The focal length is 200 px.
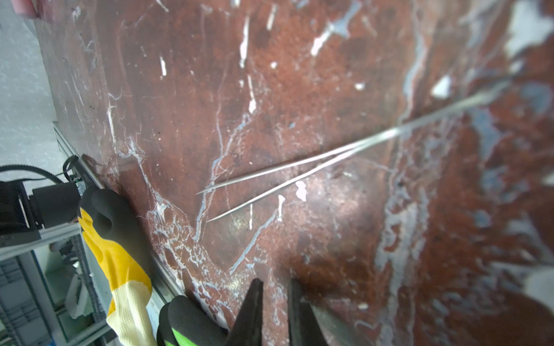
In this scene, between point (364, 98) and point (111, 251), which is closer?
point (364, 98)

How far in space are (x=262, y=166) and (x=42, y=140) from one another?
0.728 meters

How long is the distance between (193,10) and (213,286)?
0.162 m

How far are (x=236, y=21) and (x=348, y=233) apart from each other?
9.3 cm

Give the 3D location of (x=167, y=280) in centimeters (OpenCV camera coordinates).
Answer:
(-11.4, 10.5, 20.8)

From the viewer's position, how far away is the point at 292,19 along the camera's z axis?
0.071 metres

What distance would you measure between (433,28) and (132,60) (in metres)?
0.189

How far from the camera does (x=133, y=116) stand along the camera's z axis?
176mm

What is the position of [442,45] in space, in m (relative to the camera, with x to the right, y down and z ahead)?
(0.040, -0.029, 0.050)

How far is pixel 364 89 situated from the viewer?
6.2cm

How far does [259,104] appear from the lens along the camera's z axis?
0.087 metres

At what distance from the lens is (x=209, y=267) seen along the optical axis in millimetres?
147

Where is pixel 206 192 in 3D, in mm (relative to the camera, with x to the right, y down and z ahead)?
(-45, 12, 128)

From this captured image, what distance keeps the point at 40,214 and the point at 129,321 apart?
26.3 cm

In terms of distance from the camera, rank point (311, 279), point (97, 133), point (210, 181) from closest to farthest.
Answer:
point (311, 279)
point (210, 181)
point (97, 133)

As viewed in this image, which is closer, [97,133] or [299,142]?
[299,142]

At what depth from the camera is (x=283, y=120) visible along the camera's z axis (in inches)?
3.21

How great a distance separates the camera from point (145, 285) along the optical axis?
0.663 feet

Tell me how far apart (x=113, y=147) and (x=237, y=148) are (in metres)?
0.213

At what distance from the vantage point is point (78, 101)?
11.42 inches

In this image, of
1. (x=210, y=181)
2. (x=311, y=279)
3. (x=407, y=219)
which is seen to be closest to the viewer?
(x=407, y=219)

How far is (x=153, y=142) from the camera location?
0.162 m

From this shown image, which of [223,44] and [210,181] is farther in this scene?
[210,181]
